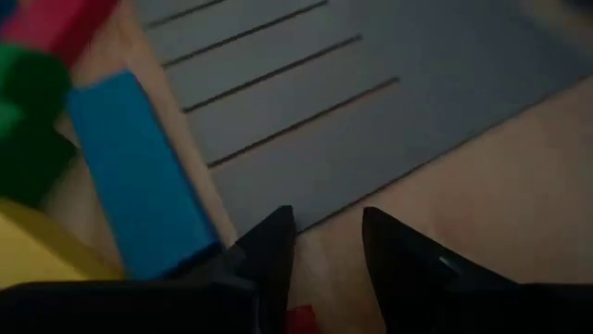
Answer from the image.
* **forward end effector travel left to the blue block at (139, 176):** 1 cm.
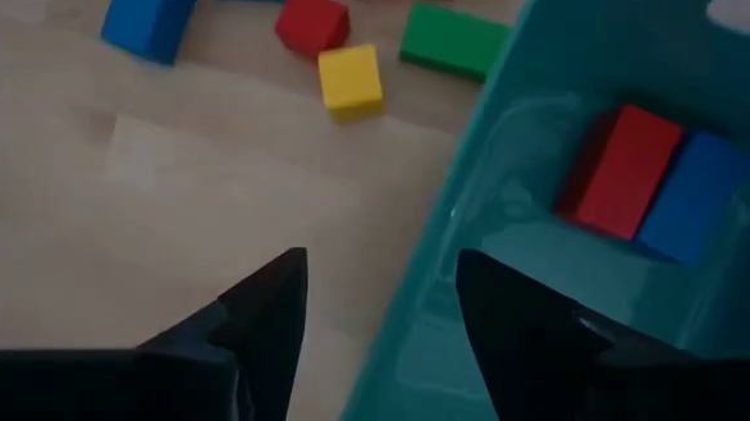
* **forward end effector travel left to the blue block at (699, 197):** 9 cm.
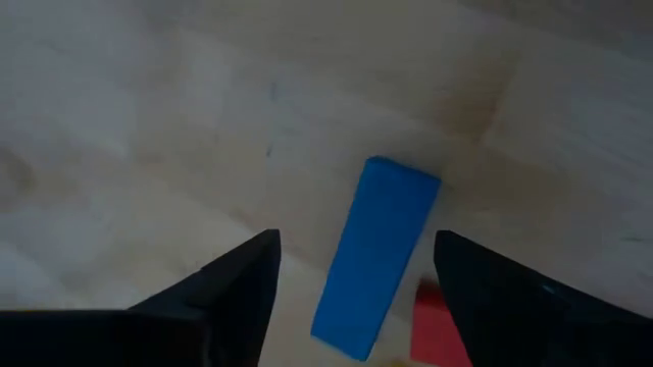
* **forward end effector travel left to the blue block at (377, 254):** 2 cm.
